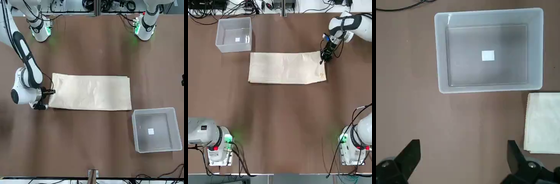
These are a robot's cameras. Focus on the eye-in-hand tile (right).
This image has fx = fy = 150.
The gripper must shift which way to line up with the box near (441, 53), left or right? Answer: left
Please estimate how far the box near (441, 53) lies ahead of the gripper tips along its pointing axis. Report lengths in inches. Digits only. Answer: 14.0
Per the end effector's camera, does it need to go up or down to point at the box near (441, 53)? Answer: up
